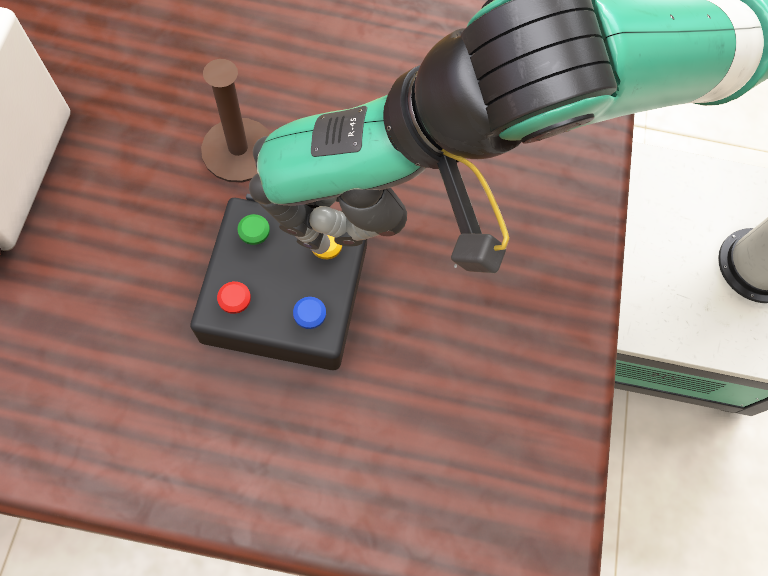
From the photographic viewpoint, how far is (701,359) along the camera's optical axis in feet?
4.391

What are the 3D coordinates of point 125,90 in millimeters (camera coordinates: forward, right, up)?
(912, -326, 249)

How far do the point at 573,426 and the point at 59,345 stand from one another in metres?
0.568

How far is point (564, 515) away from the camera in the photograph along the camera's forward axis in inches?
29.76

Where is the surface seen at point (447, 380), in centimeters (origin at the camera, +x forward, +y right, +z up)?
(80.1, 7.0, -10.2)

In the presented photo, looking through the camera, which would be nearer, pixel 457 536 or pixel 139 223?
pixel 457 536

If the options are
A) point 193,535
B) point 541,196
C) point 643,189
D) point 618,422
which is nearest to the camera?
point 193,535

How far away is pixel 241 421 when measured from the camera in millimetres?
771

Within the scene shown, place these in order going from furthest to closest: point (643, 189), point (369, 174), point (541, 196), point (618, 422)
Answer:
1. point (618, 422)
2. point (643, 189)
3. point (541, 196)
4. point (369, 174)

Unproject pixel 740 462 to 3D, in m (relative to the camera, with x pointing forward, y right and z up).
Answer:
(1.576, 0.777, -0.380)

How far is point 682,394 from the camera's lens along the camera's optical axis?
4.988ft

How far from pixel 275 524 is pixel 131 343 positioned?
0.827 feet

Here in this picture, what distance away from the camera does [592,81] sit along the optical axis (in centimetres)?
37.0

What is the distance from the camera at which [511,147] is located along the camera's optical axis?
43.7cm

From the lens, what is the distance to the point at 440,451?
772mm

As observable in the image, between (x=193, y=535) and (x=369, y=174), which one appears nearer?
(x=369, y=174)

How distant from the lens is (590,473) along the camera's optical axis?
2.537ft

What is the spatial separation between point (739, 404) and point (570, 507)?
0.926m

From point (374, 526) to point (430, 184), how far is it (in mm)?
405

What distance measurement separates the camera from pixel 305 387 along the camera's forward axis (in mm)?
789

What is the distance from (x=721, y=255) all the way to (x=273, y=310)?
101.8 cm

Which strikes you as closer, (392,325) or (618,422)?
(392,325)

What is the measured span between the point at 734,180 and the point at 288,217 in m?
1.238
